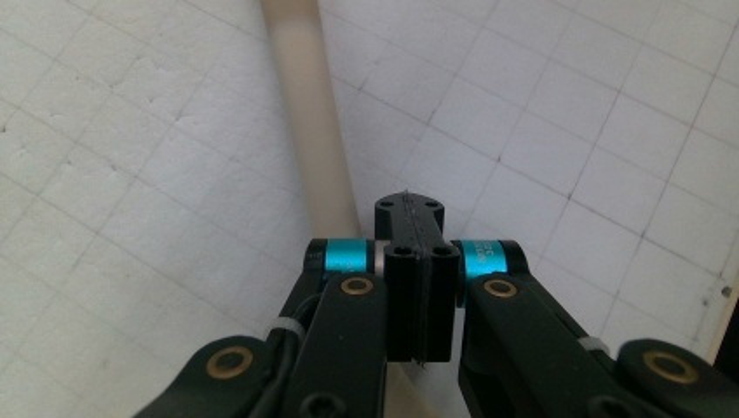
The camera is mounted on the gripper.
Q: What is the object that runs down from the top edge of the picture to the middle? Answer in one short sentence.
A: It is a smooth, pale, rod-like object.
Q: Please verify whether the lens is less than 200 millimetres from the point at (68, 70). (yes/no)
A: yes
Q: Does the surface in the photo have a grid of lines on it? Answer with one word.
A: Yes
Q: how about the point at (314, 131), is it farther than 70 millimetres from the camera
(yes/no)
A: yes
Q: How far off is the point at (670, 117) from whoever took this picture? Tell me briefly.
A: It's 117 millimetres away.
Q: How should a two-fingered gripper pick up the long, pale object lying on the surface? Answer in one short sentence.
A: Open the fingers, place one on each side of its narrow width, and close them gently.
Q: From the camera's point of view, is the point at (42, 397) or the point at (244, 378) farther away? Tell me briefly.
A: It's the point at (42, 397).
